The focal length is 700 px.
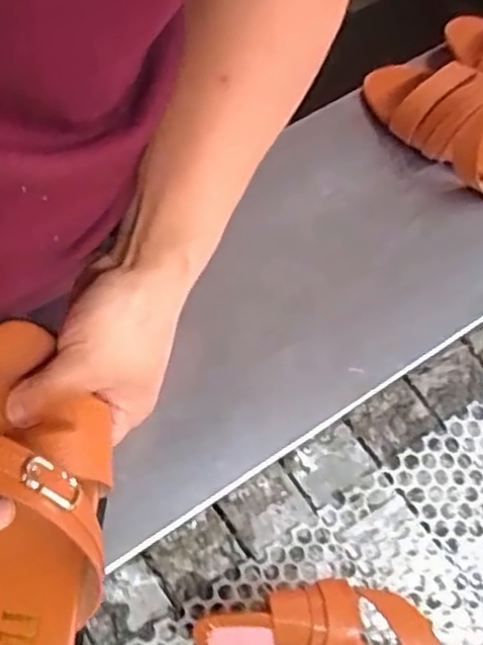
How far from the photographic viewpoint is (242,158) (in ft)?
1.307

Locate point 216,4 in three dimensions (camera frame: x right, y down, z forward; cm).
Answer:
(-1.6, -16.0, 37.7)

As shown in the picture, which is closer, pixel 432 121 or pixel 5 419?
pixel 5 419

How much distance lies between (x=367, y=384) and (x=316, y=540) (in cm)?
12.8

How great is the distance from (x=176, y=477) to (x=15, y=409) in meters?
0.190

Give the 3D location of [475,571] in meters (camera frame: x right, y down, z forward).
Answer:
(0.175, 0.193, 0.557)

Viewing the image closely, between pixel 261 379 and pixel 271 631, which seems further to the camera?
pixel 261 379

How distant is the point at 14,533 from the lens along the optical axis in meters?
0.348

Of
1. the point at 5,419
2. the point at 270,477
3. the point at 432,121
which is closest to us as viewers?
the point at 5,419

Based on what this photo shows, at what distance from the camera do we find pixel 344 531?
553 millimetres

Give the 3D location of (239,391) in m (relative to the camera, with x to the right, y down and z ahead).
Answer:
(-0.004, 0.057, 0.562)

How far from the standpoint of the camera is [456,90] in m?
0.673

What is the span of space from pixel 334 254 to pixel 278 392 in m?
0.136

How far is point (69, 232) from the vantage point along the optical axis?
1.132ft

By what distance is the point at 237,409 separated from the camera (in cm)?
55.5

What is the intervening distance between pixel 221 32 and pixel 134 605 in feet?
1.238

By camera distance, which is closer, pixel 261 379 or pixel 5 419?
pixel 5 419

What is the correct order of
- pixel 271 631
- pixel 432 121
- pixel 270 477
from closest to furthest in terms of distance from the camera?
pixel 271 631 < pixel 270 477 < pixel 432 121

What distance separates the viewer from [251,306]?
59.6 centimetres

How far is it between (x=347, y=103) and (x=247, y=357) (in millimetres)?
272

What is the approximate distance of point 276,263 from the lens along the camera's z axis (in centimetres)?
61.4

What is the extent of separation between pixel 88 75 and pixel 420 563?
44.2 cm

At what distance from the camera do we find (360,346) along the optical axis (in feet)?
1.925
